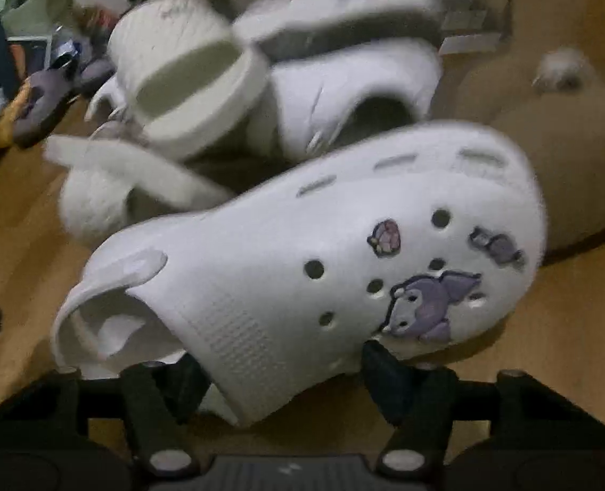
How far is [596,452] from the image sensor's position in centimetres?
4.9

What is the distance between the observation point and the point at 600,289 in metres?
0.20

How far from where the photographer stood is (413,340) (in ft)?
0.52

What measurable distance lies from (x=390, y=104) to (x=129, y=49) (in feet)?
0.64

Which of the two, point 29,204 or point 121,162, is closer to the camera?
point 121,162

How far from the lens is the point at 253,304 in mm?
143

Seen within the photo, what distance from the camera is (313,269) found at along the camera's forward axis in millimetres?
149

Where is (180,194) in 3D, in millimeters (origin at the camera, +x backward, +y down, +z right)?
(-244, -32, -76)

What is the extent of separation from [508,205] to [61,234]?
0.42 metres

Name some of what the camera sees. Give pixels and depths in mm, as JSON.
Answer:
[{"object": "white clog", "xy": [286, 267], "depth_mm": 147}]

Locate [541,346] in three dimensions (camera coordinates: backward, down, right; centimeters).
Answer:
(-19.2, 5.5, 13.5)

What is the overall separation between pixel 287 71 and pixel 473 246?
0.21m

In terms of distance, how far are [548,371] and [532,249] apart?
3.32 inches

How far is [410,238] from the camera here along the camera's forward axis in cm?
14.8

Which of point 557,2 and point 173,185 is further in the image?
point 557,2

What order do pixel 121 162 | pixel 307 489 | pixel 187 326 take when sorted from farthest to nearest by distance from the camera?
pixel 121 162 → pixel 187 326 → pixel 307 489

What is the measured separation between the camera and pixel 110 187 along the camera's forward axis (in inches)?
9.77

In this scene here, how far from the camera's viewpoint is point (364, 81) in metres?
0.28
